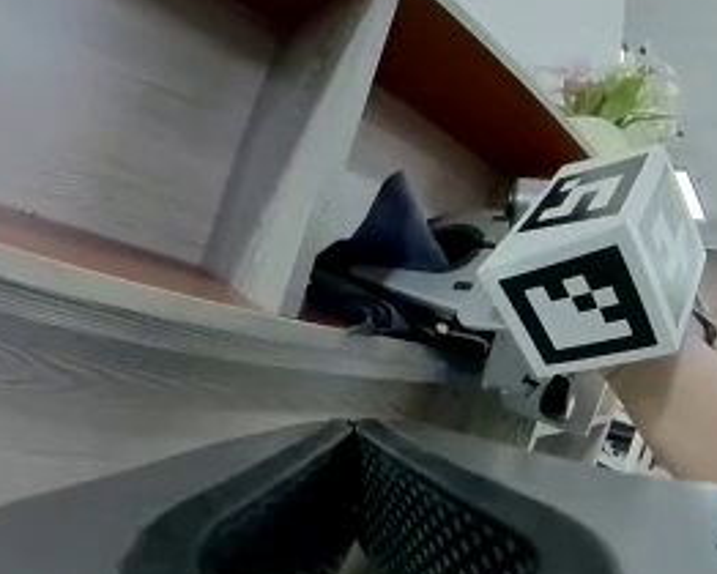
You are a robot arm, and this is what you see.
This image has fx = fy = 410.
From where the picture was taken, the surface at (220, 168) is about twenty-nine centimetres away.
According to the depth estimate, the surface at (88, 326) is twenty-five centimetres from the camera.
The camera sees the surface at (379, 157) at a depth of thirty-eight centimetres.
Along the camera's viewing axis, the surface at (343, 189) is thirty-six centimetres out.
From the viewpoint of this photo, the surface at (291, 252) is twenty centimetres away.
